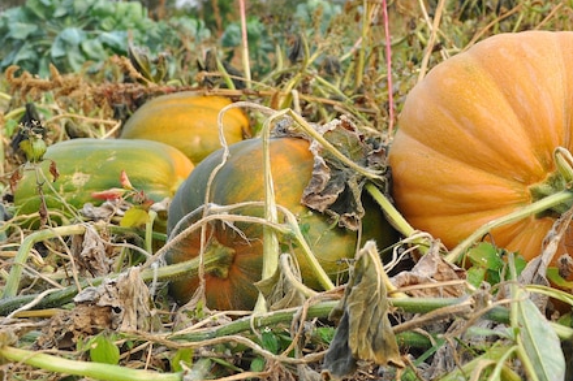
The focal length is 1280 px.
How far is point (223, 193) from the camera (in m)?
1.525
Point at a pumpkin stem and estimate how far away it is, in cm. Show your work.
Pixel: (206, 262)
Edge pixels: (150, 275), (233, 254)
Size in pixels = √((233 - 150)² + (275 - 254)²) = 86 px
Physical size ≈ 9.8 cm
Distance from the camera = focal length · physical size / size in pixels = 1280 · 9.8 / 86 = 145.9 cm
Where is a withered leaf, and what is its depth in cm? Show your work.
Pixel: (362, 319)
Edge pixels: (349, 373), (374, 242)
Size in pixels = √((374 - 349)² + (373 - 242)²) = 133 px
Physical size ≈ 11.6 cm
Distance from the camera = focal length · physical size / size in pixels = 1280 · 11.6 / 133 = 111.6 cm
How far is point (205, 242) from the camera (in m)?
1.473
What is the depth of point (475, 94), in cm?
148.7
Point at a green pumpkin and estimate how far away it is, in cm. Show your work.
Pixel: (250, 234)
Edge pixels: (172, 232), (378, 208)
Size in pixels = √((378 - 172)² + (232 - 208)²) = 207 px
Physical size ≈ 24.3 cm
Distance from the camera = focal length · physical size / size in pixels = 1280 · 24.3 / 207 = 150.3 cm
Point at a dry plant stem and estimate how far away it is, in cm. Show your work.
Pixel: (268, 215)
Edge pixels: (263, 311), (271, 116)
Size in pixels = √((271 - 263)² + (311 - 116)²) = 195 px
Physical size ≈ 20.4 cm
Distance from the camera = focal length · physical size / size in pixels = 1280 · 20.4 / 195 = 133.9 cm
